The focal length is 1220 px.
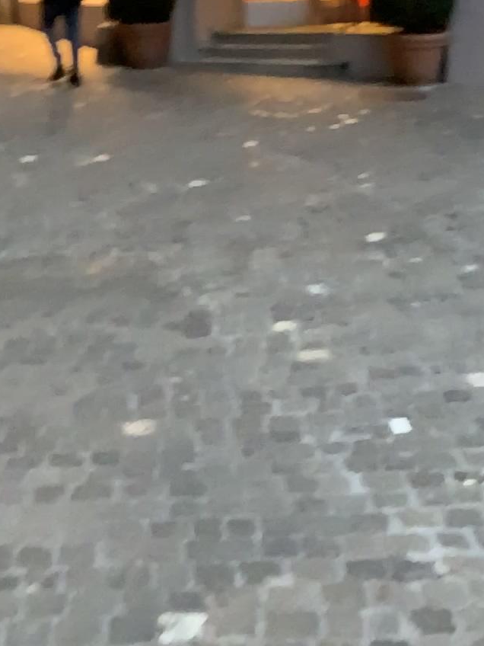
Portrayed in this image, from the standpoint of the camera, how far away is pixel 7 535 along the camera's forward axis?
2.78 metres

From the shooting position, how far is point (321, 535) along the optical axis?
2.79 meters

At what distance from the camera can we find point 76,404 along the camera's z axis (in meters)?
3.54

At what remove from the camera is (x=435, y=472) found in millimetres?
3106

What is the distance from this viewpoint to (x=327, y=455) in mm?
3208

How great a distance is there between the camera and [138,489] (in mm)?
3010

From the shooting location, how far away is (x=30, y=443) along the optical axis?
3265 mm
